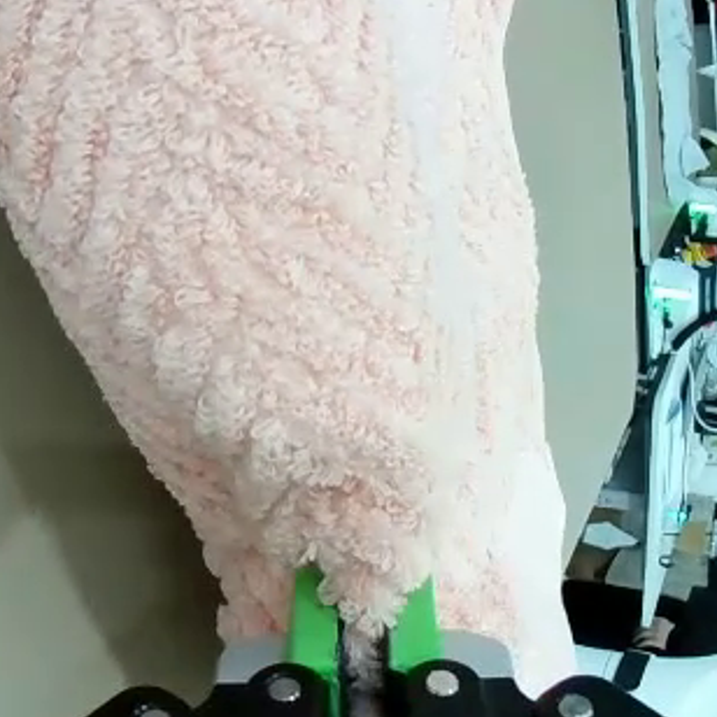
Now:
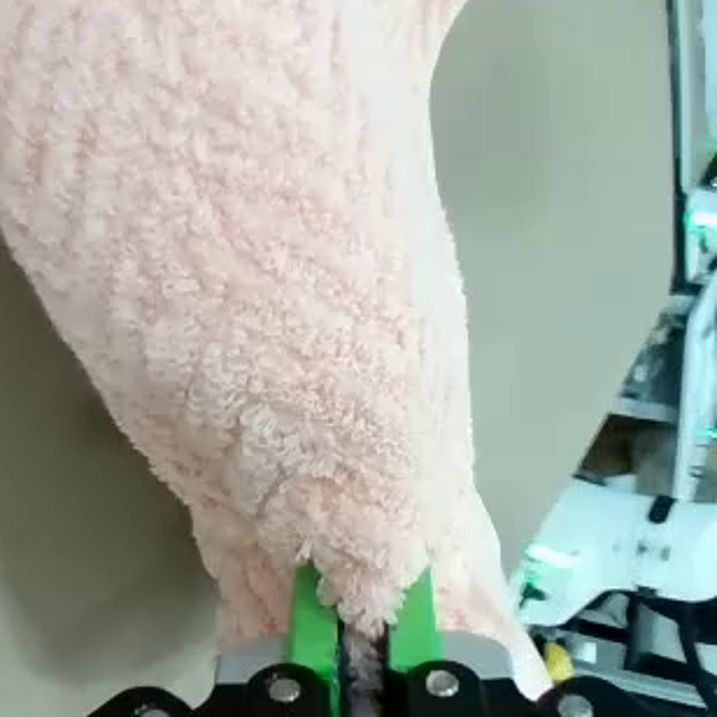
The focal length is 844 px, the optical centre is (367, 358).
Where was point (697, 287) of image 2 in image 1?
[662, 363]
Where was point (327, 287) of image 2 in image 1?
moved
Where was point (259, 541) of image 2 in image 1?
moved
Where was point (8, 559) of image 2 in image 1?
out of view
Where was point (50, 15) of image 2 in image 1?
moved
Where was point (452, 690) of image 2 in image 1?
on the gripper
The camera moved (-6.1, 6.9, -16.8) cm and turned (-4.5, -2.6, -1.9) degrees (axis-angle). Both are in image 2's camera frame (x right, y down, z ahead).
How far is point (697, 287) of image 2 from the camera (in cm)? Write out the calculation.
In image 1: (662, 363)
Lens distortion: too large to triangulate
Estimated depth ≈ 192.6 cm
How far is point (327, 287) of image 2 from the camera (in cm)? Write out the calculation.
In image 1: it moved, so can't triangulate
Estimated depth ≈ 12.1 cm
